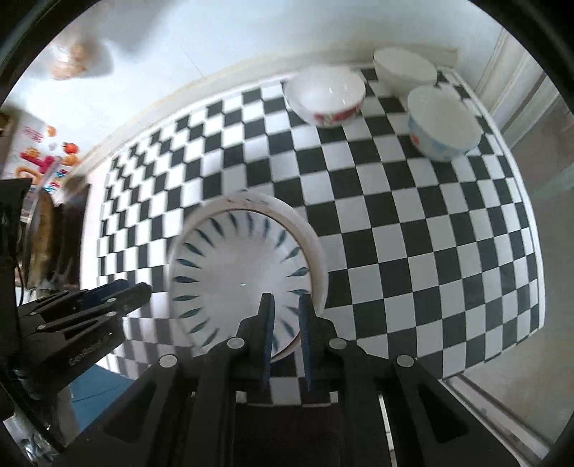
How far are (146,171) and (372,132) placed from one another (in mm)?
421

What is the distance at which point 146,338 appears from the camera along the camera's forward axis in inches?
11.89

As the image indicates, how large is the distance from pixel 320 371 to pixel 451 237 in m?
0.274

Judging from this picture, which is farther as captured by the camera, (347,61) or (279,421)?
(347,61)

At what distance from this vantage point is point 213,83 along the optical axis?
0.342 metres

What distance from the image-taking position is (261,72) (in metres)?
0.337

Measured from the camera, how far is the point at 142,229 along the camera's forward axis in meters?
0.342

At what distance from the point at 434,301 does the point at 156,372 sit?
291 millimetres

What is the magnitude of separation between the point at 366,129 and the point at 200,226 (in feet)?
0.911

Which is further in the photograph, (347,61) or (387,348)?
(347,61)

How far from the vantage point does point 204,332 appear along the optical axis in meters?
0.151

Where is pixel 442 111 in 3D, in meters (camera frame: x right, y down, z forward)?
(0.223, -0.182, 0.209)

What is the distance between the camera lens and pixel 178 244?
15.4 cm

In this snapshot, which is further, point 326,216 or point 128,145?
point 128,145

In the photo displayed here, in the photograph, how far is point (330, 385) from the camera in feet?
0.214

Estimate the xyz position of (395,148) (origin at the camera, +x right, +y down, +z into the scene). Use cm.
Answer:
(16.1, -13.4, 27.1)

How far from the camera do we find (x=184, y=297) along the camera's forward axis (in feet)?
0.509
